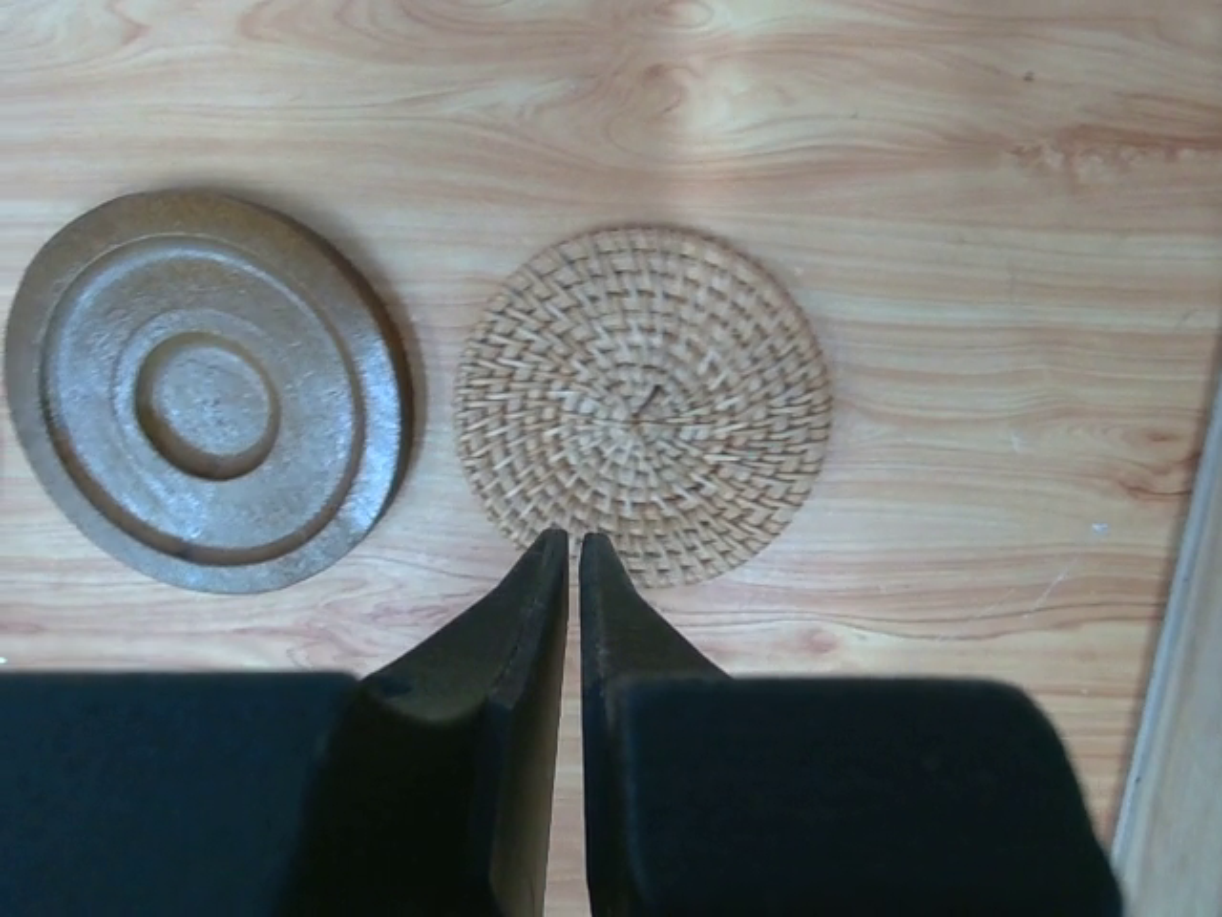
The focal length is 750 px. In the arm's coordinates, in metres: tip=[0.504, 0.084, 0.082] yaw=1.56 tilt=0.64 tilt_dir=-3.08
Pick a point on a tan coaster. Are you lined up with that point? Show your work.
Tan coaster: pixel (646, 396)
Going straight down, the gripper lands at: (592, 476)
Gap right in the image ≈ 0.015 m
Gap up in the image ≈ 0.023 m
Image right, in the arm's axes = (cos(yaw), sin(yaw)) = (cos(1.56), sin(1.56)) = (0.011, 1.000)
Image up, in the arm's axes = (-sin(yaw), cos(yaw)) = (-1.000, 0.011)
Move = gap right · image right + gap up · image up = 0.015 · (0.011, 1.000) + 0.023 · (-1.000, 0.011) = (-0.023, 0.015) m
Goal = tip + move = (0.504, 0.084) + (-0.023, 0.015) = (0.481, 0.099) m
Distance to move = √((-0.023)² + 0.015²) = 0.027 m
Lined up (within 0.02 m)? 0.027 ≥ 0.02, so no
